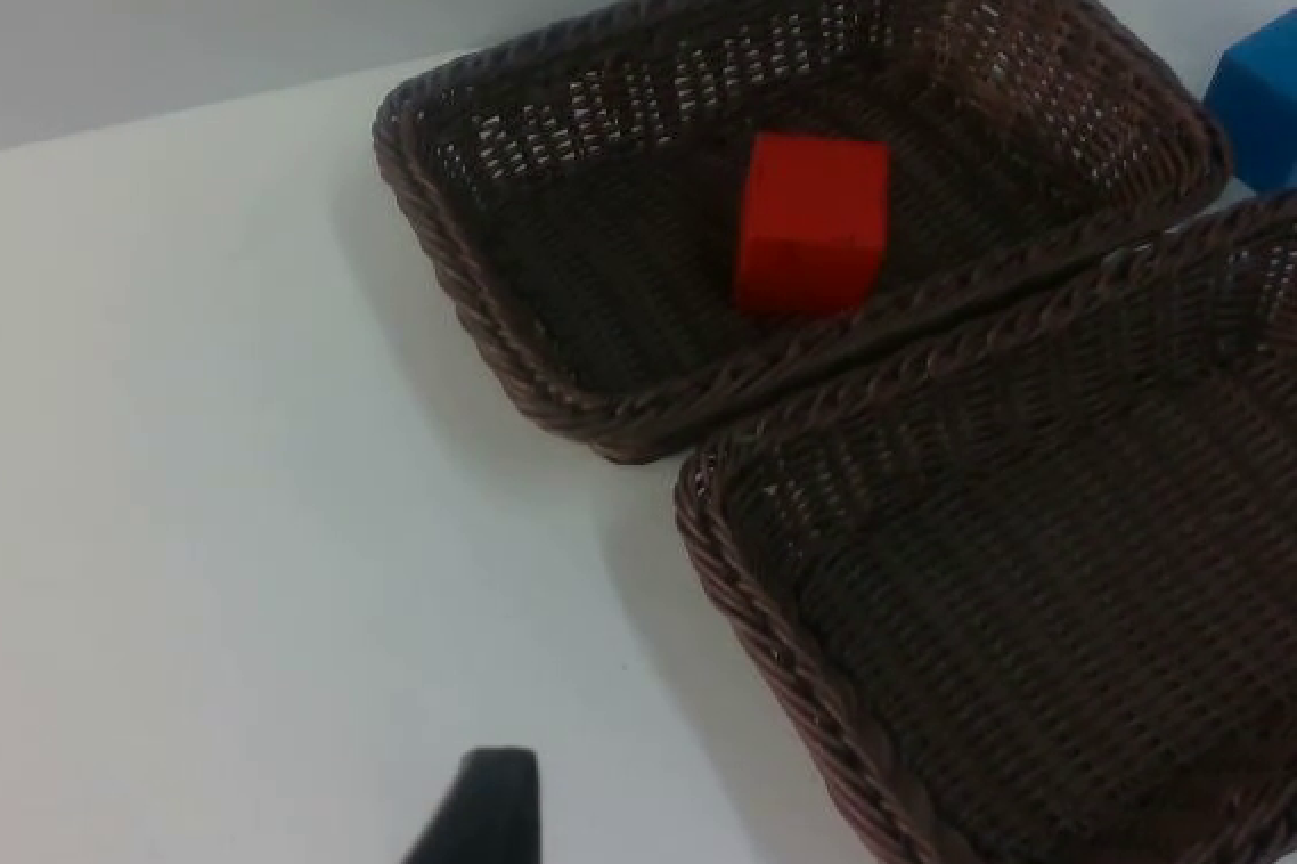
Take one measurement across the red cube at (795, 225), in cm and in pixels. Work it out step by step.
Physical span ≈ 5.2 cm
Endpoints: (742, 221), (885, 234)
Apparent span = √((885 - 742)² + (234 - 221)²) = 144 px
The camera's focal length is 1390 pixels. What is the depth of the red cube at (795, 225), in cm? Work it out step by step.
Depth = focal length · physical span / apparent span = 1390 · 5.2 / 144 = 50.2 cm
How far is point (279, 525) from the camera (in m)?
0.52
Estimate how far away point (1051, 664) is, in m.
0.47
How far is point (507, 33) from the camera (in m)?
0.67
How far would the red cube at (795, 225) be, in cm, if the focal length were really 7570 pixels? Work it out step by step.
Depth = focal length · physical span / apparent span = 7570 · 5.2 / 144 = 273.4 cm
